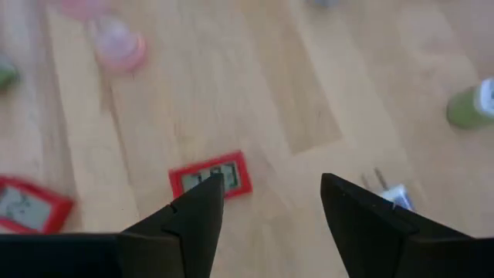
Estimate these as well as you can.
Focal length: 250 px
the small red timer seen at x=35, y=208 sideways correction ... Left by 18 cm.
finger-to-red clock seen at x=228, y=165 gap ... 9 cm.
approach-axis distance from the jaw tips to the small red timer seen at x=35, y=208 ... 7 cm.
